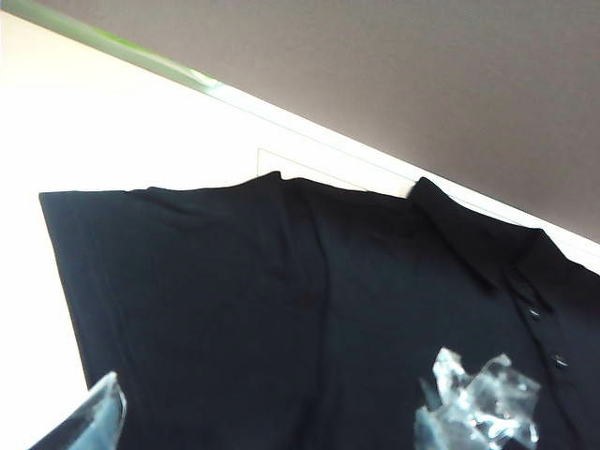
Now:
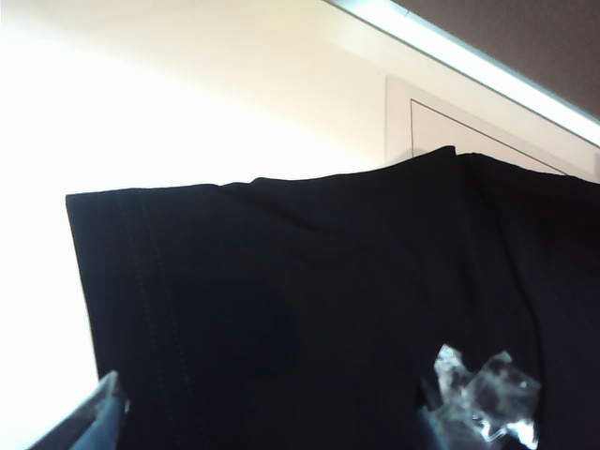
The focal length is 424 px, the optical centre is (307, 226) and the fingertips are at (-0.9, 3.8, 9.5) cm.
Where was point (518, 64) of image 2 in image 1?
[327, 123]
